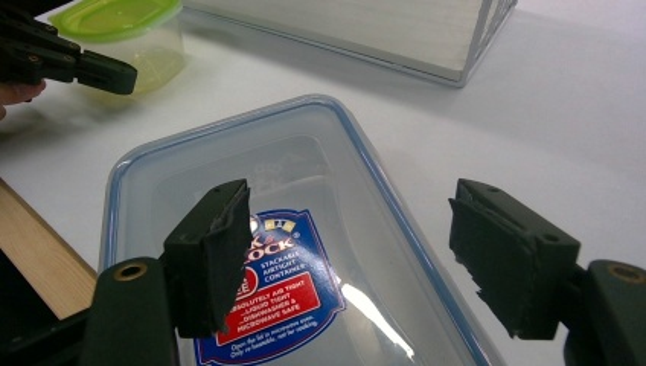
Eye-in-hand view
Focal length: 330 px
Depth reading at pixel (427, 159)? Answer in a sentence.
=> It's about 9.4in away.
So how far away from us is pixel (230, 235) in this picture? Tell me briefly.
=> 3.2in or so.
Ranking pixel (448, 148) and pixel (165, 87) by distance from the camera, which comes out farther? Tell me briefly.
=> Farther: pixel (165, 87)
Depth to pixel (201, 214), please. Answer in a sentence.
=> I'd say 3.1in.
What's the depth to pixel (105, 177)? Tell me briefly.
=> Looks like 10.1in.
